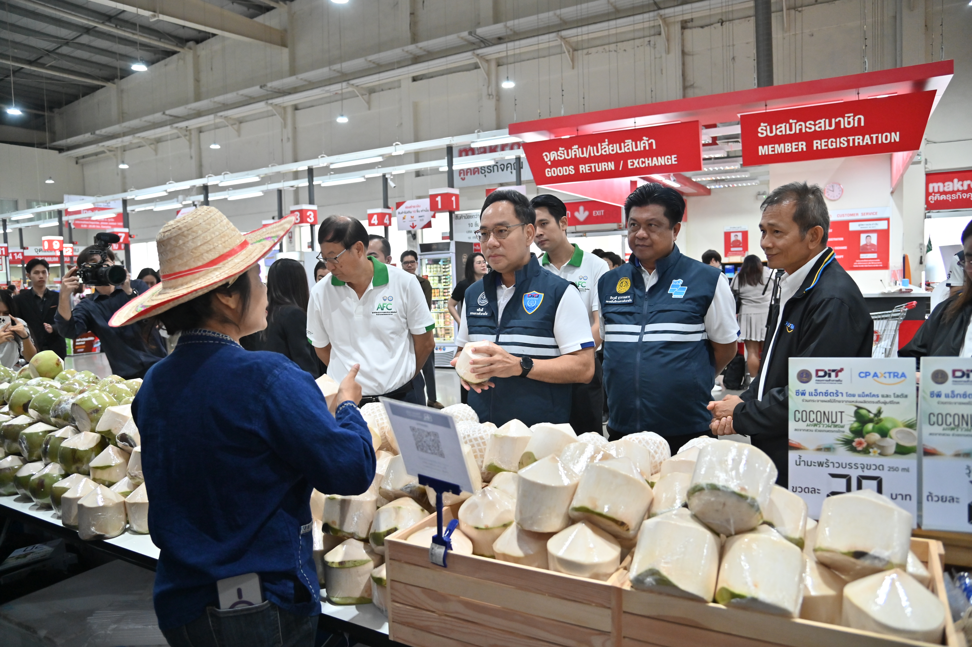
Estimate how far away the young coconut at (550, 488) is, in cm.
114.9
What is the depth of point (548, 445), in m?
1.430
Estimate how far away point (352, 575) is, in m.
1.333
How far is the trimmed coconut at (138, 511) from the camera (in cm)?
185.0
